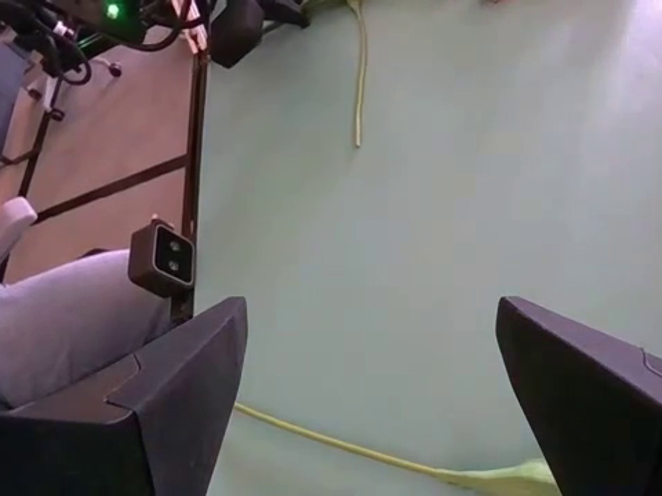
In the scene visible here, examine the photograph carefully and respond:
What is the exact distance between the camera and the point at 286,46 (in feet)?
1.591

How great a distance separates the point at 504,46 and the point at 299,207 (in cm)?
21.7

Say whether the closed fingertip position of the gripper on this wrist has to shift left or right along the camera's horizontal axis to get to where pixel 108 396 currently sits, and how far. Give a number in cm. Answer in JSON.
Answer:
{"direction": "left", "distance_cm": 4.4}

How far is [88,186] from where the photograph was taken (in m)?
2.082

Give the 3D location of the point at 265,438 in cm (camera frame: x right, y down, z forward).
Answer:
(-4.3, 12.5, 29.6)

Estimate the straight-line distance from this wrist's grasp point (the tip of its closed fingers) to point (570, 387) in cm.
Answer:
4.3

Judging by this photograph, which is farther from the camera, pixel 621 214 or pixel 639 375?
pixel 621 214

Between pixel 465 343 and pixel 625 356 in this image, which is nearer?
pixel 625 356

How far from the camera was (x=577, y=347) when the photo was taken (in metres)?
0.076

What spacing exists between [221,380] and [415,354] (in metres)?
0.212

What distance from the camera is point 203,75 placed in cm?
52.4

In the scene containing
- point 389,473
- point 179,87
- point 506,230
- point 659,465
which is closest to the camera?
point 659,465

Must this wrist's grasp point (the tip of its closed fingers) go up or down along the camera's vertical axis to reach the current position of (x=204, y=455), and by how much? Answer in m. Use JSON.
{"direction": "down", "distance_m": 0.020}

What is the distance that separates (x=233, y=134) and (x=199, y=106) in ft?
0.268

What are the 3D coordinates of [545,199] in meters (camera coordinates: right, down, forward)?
(0.143, -0.033, 0.295)

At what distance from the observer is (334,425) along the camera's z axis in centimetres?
28.2

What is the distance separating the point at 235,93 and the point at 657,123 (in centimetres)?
38.3

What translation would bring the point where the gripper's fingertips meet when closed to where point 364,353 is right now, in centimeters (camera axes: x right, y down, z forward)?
(0.9, 5.2, 18.7)

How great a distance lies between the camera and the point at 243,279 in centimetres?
36.3

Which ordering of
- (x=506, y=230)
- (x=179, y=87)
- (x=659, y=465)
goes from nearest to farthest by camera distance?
(x=659, y=465) < (x=506, y=230) < (x=179, y=87)

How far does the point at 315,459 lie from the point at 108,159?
2.189 meters

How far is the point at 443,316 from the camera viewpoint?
28.7cm

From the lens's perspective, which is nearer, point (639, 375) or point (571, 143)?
point (639, 375)

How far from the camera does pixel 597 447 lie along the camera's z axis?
7.1 centimetres

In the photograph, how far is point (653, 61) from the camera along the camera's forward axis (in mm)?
309

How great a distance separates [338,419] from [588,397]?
0.229 m

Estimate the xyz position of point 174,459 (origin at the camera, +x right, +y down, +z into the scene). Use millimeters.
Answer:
(-24, 33, 70)
